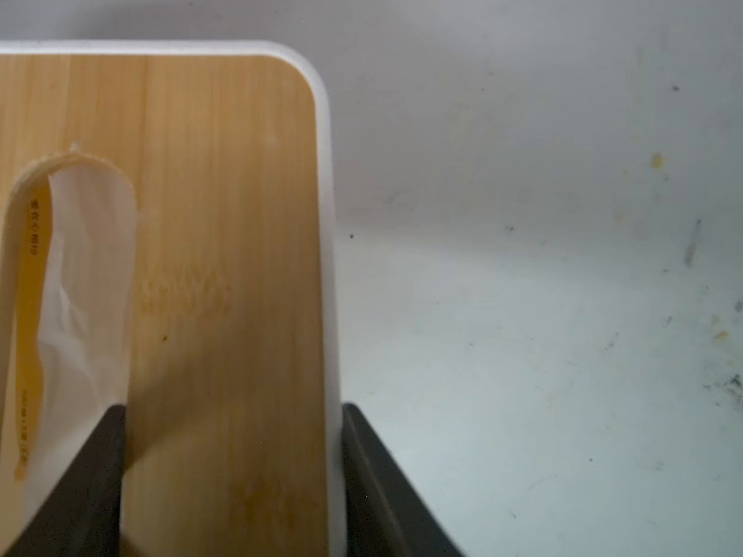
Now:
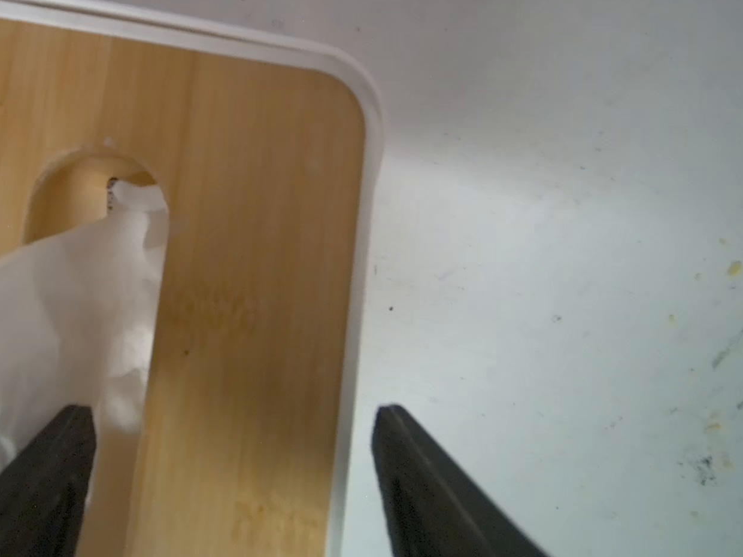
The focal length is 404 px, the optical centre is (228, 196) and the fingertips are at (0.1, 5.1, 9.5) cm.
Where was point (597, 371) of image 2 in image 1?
[570, 282]
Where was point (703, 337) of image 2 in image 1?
[661, 233]
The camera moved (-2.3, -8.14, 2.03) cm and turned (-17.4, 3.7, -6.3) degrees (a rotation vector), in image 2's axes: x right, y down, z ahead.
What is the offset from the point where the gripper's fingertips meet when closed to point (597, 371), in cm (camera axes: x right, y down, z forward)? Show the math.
In image 1: (570, 282)
Lens distortion: small
Without the rotation = (570, 282) rotated by (17.4, -3.7, 6.3) degrees = (515, 190)
Parallax in y = 190 - 371 = -181 px
Pixels from centre = 190 - 196 = -6 px
Depth = (focal length × move down - pixels from centre × move ahead) / parallax = (404 × (-8.14) - (-6) × 2.03) / (-181) = (-3288.56 - (-12.18)) / (-181) = -3276.38 / (-181) = 18.1 cm
Right of the camera ≈ 16.6 cm
Down from the camera ≈ 7.3 cm
From the fingertips = (right, down, depth) - fingertips = (16.6, 7.3, 18.1) - (0.1, 5.1, 9.5) = (16.5, 2.2, 8.6) cm
Between the fingers? no
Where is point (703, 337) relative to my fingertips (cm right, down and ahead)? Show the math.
In image 1: (661, 233)
Lens distortion: small
Without the rotation = (661, 233) rotated by (17.4, -3.7, 6.3) degrees = (609, 154)
Parallax in y = 154 - 337 = -183 px
Pixels from centre = 154 - 196 = -42 px
Depth = (focal length × move down - pixels from centre × move ahead) / parallax = (404 × (-8.14) - (-42) × 2.03) / (-183) = (-3288.56 - (-85.26)) / (-183) = -3203.3 / (-183) = 17.5 cm
Right of the camera ≈ 20.7 cm
Down from the camera ≈ 5.7 cm
From the fingertips = (right, down, depth) - fingertips = (20.7, 5.7, 17.5) - (0.1, 5.1, 9.5) = (20.6, 0.6, 8.0) cm
Between the fingers? no
